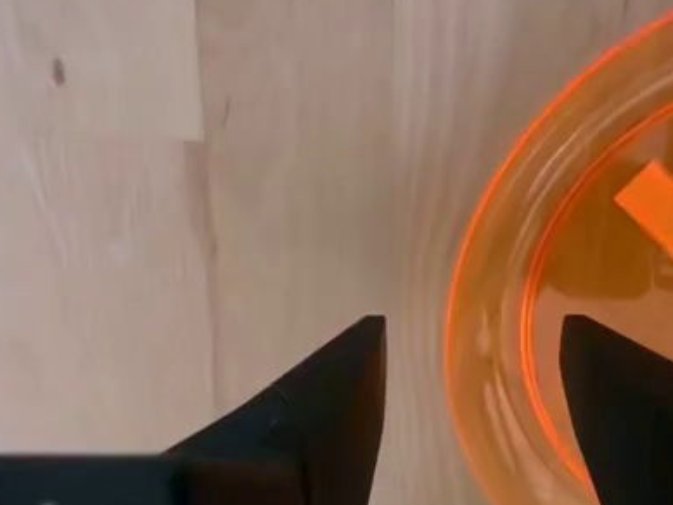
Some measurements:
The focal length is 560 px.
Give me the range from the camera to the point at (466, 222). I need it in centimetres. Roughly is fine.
Looks like 13 cm.

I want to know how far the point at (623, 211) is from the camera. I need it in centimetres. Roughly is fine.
The point at (623, 211) sits about 12 cm away.

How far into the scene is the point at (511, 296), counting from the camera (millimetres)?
It's roughly 132 mm from the lens.

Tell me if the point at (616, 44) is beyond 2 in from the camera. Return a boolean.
True

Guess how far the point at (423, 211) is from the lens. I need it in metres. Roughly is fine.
0.13 m or so.

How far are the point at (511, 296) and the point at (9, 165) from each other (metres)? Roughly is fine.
0.13 m

